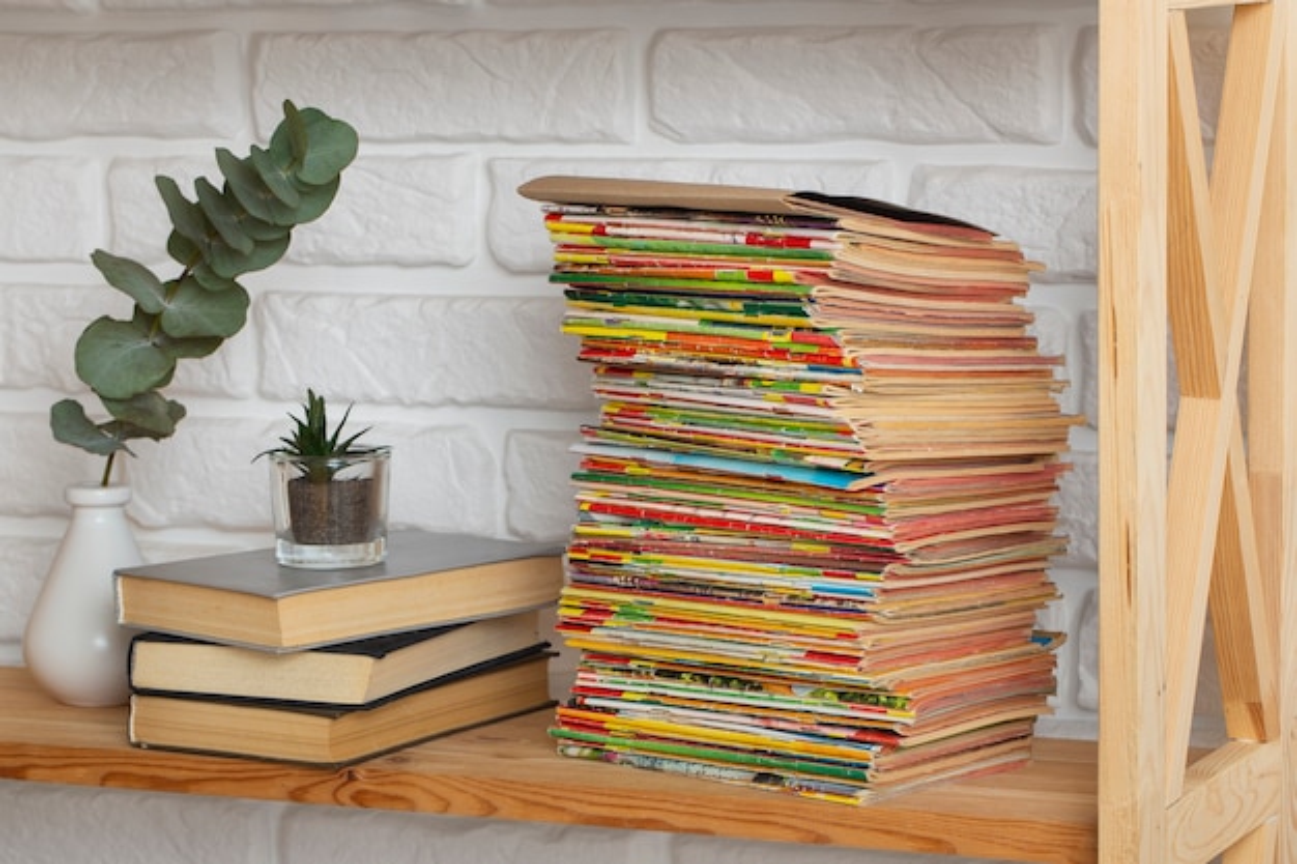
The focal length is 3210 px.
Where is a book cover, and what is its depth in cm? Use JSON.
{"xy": [340, 593], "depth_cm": 149.5}
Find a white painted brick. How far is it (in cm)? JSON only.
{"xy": [856, 85], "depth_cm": 163.2}
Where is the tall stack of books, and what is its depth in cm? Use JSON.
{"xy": [806, 490], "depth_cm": 142.7}
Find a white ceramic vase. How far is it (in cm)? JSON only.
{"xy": [83, 603], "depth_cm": 161.7}
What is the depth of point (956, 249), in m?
1.48
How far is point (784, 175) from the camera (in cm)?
165.0
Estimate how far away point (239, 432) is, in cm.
176.8
